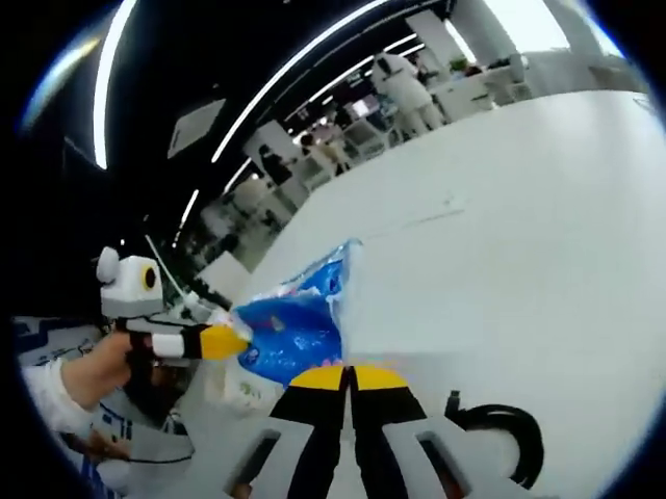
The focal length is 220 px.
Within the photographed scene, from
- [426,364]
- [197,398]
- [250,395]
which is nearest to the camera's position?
[426,364]

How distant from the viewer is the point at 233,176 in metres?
4.663

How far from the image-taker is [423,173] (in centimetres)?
50.9

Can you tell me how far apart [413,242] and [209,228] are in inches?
225.54

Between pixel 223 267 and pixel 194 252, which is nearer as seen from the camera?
pixel 223 267

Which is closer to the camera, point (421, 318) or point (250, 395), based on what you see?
point (421, 318)

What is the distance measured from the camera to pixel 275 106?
4.155 metres

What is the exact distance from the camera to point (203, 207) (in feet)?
15.096

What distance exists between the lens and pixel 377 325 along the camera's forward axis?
0.908 ft

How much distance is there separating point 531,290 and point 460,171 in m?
0.335

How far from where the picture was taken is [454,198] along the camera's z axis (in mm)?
358

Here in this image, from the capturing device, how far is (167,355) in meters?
0.139

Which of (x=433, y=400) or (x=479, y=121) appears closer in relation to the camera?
(x=433, y=400)

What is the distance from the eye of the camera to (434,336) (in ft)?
0.709

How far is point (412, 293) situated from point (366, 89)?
325.1cm

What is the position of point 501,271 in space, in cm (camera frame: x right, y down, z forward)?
(18.0, 1.3, 20.9)

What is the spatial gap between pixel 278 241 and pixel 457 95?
2834 millimetres

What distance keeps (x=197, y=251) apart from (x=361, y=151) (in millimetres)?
4675

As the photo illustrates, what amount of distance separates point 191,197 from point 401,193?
5729mm

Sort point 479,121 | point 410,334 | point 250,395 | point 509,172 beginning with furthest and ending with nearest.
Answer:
point 479,121 → point 509,172 → point 250,395 → point 410,334

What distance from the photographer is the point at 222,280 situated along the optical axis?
1.873 meters

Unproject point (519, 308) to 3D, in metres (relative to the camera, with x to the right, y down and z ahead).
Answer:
(0.176, 0.048, 0.168)

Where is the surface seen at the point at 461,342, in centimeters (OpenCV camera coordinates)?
(11.8, 8.3, 19.0)
